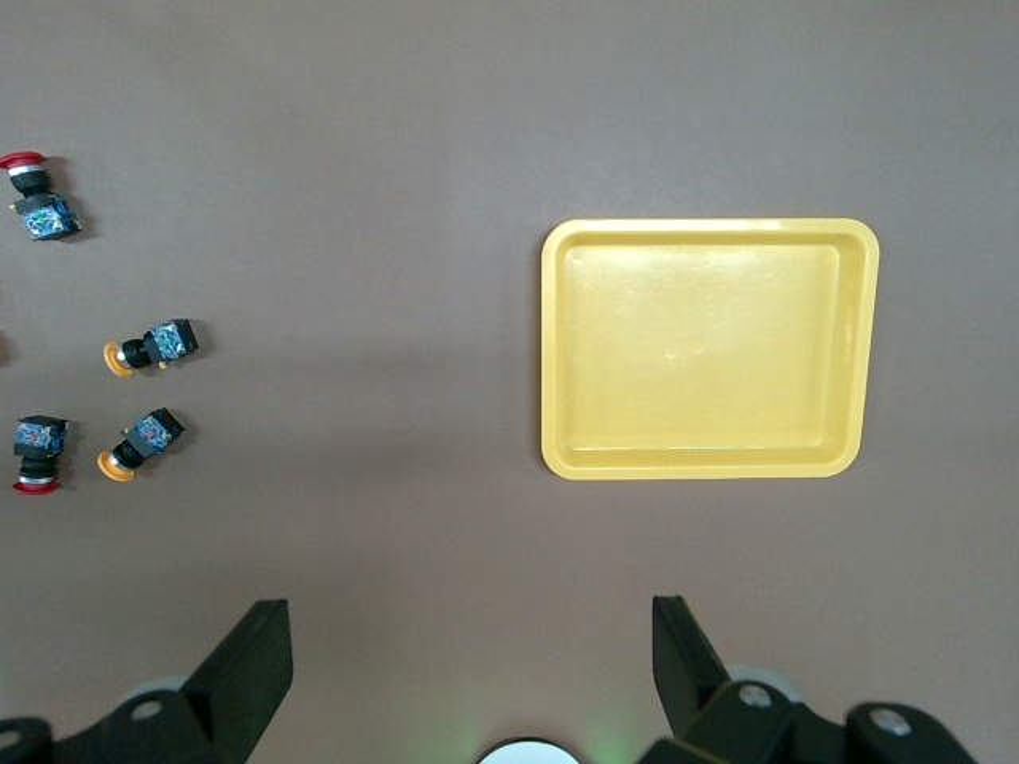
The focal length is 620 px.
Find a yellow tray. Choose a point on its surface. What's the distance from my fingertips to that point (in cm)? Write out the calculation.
Where the fingertips would meet: pixel (472, 608), depth ≈ 16.4 cm
Yellow tray: pixel (550, 352), depth ≈ 62.0 cm
Forward = object depth - fingertip depth = 62.0 - 16.4 = 45.6 cm
Right of the fingertips ≈ 4.8 cm
Down from the fingertips ≈ -9.2 cm
Total distance = sqrt(forward^2 + right^2 + down^2) = sqrt(45.6^2 + 4.8^2 + (-9.2)^2) = 46.8 cm
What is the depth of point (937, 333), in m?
0.65
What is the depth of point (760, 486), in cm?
67.6
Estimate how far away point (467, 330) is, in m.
0.64
